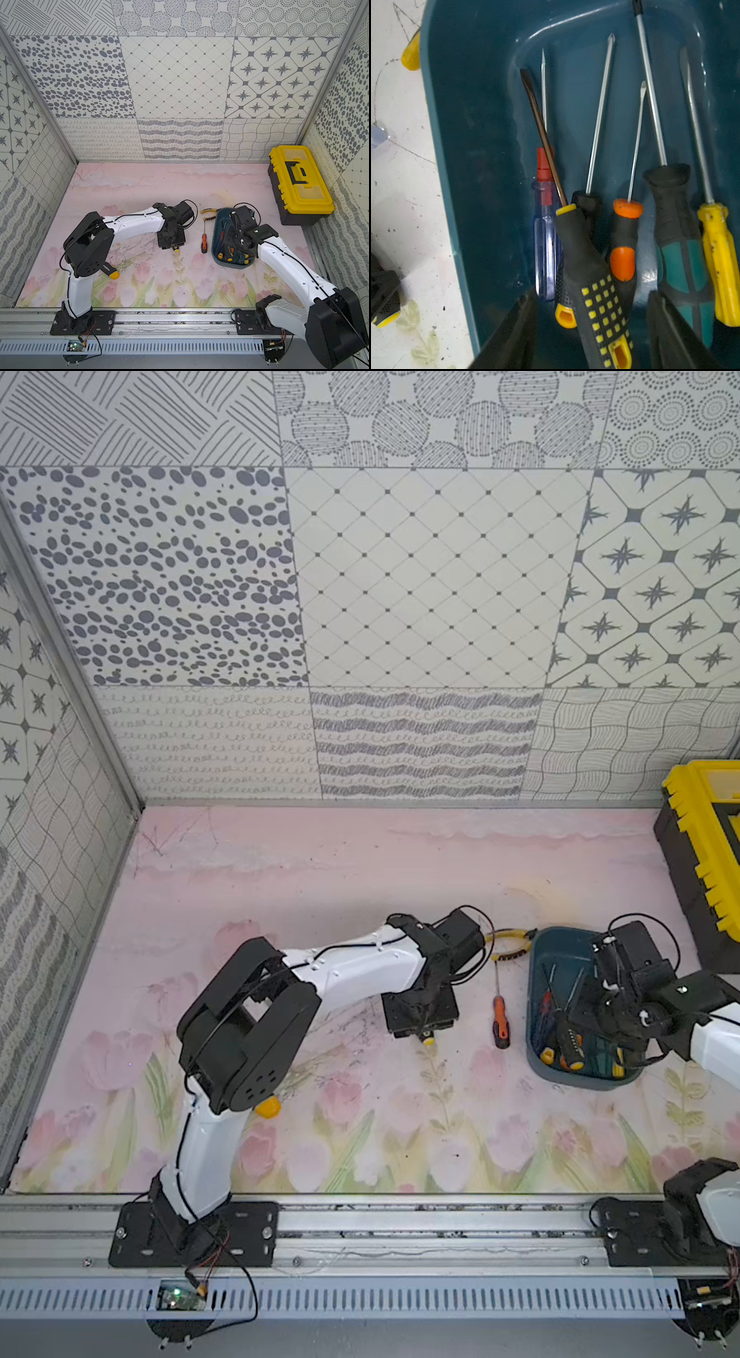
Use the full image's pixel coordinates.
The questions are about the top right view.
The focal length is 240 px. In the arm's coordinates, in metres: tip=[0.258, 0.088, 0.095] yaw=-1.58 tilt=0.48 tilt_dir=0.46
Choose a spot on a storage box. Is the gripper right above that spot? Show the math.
Storage box: at (480, 144)
Going straight down, the gripper lands at: (612, 251)
Gap right in the picture ≈ -0.083 m
Gap up in the picture ≈ 0.063 m
Picture right, in the arm's axes = (cos(yaw), sin(yaw)) = (cos(-1.58), sin(-1.58)) = (-0.009, -1.000)
Picture up, in the arm's axes = (-sin(yaw), cos(yaw)) = (1.000, -0.009)
Move = gap right · picture right + gap up · picture up = -0.083 · (-0.009, -1.000) + 0.063 · (1.000, -0.009) = (0.064, 0.082) m
Goal = tip + move = (0.258, 0.088) + (0.064, 0.082) = (0.322, 0.170) m
Distance to move = √(0.064² + 0.082²) = 0.104 m
Lined up (within 0.02 m)? 0.104 ≥ 0.02, so no
